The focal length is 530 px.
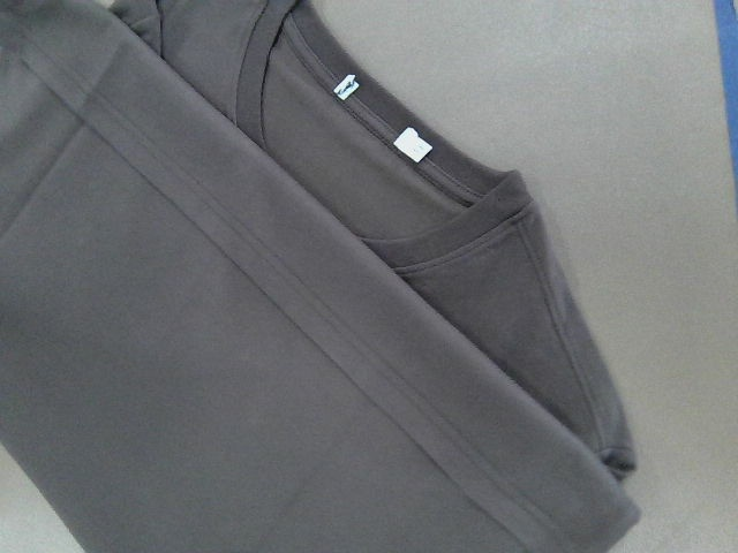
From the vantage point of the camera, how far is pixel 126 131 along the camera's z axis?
345mm

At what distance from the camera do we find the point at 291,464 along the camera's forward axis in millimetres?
307

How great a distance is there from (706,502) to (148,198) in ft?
1.17

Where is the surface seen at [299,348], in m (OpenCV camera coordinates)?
(-0.042, 0.044, 0.315)

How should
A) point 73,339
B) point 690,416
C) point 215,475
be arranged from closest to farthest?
point 690,416 < point 215,475 < point 73,339

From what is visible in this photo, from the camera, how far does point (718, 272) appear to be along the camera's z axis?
0.863ft

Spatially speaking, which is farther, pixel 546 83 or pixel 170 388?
pixel 170 388

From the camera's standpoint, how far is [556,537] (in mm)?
274

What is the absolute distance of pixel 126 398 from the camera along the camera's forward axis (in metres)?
0.34

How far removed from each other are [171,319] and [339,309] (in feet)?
0.36

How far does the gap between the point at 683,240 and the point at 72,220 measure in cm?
36.3

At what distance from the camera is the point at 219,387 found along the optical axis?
1.054 feet

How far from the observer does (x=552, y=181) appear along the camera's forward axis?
28.3 centimetres

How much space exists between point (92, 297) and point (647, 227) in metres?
0.33

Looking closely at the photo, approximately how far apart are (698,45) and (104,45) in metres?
0.35

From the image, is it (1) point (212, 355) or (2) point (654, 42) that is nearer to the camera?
(2) point (654, 42)

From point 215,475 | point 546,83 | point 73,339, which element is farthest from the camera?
point 73,339

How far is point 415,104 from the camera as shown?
0.30 m

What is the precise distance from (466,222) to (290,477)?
0.18 meters

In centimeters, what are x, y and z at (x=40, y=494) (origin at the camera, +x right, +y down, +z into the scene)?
(-22.5, 15.0, 36.2)

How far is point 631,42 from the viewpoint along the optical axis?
275 millimetres

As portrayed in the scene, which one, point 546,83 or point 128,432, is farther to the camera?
point 128,432

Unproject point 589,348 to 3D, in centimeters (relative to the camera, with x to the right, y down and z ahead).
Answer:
(11.4, 3.8, 27.7)
